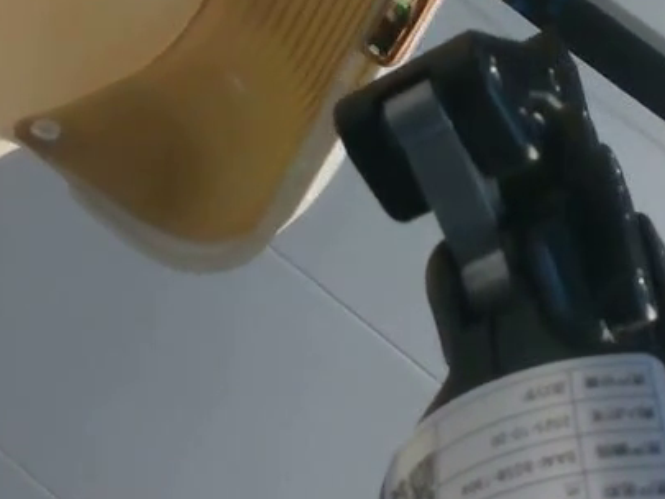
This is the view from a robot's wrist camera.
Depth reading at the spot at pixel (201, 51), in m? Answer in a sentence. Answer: The camera depth at the spot at pixel (201, 51) is 0.49 meters.
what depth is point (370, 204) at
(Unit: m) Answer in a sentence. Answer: The distance between the camera and point (370, 204) comes out to 1.28 meters.
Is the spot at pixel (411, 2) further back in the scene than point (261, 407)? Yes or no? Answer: No.
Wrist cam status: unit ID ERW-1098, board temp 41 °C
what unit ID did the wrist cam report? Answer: The wrist cam reported unit ID ERW-1098.
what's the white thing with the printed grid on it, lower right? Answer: It's a printed label wrapped around a rounded body.
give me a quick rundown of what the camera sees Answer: A tan, ribbed plastic piece hangs in at the upper left, and a glossy black part with a grey strip stands on the right. The background is a plain pale grey surface with thin seam lines.
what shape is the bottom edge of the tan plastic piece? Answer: It's curved and rounded.
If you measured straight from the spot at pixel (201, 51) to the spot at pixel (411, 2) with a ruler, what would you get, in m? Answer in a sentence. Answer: The Euclidean distance from the spot at pixel (201, 51) to the spot at pixel (411, 2) measures 0.20 meters.
